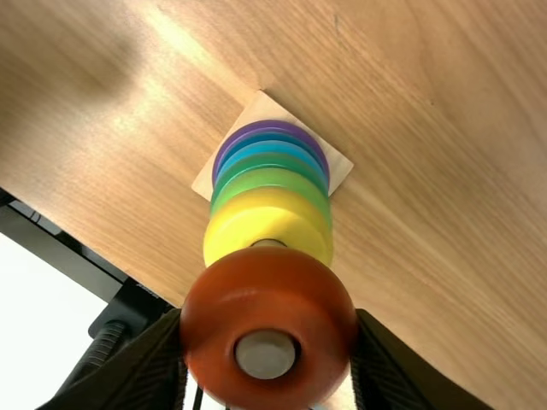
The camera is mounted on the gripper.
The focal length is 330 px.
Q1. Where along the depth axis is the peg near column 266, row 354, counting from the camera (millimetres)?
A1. It's roughly 74 millimetres from the lens.

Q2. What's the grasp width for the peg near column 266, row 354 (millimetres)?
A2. Around 13 millimetres, I'd say.

